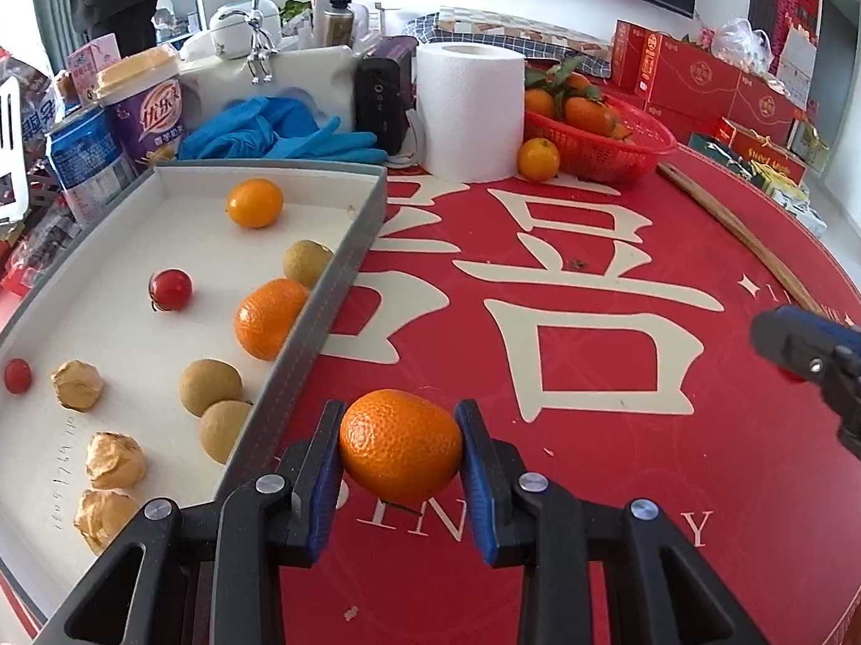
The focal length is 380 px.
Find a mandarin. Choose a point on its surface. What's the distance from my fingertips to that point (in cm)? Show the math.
Where the fingertips would meet: at (399, 415), depth ≈ 13.1 cm
Mandarin: at (401, 446), depth ≈ 9.1 cm
Forward = object depth - fingertip depth = 9.1 - 13.1 = -4.0 cm
Right of the fingertips ≈ 0.1 cm
Down from the fingertips ≈ -0.3 cm
Total distance = √(forward² + right² + down²) = √((-4.0)² + 0.1² + (-0.3)²) = 4.0 cm
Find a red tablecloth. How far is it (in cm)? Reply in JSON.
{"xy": [627, 451], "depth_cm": 13.8}
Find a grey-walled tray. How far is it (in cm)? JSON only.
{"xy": [310, 339], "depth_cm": 15.7}
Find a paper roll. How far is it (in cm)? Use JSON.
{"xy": [468, 110], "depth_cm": 23.2}
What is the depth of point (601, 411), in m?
0.152
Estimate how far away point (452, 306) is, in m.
0.195
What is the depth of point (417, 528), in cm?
12.4
